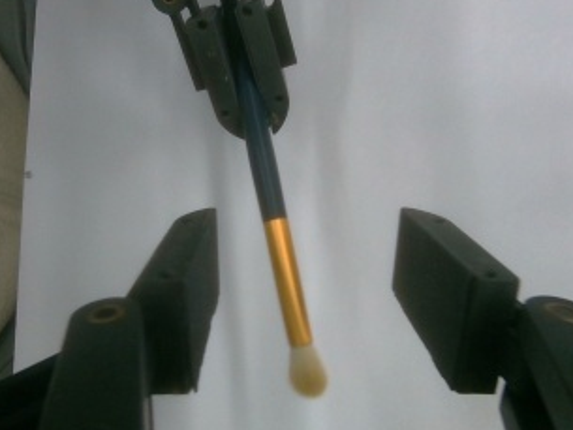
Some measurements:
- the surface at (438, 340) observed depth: 8 cm
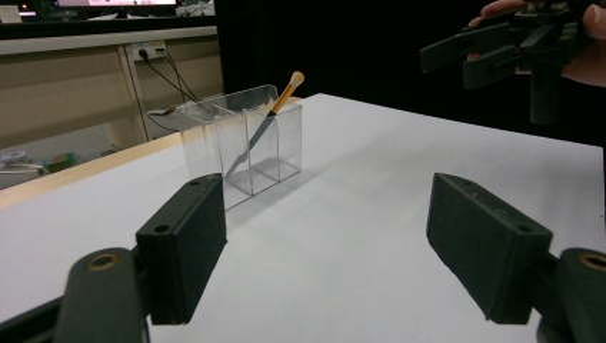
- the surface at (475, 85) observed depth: 25 cm
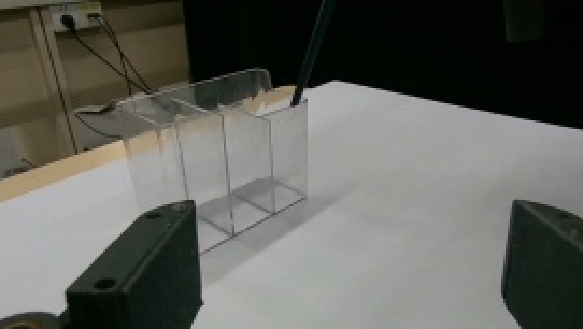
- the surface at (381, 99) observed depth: 65 cm
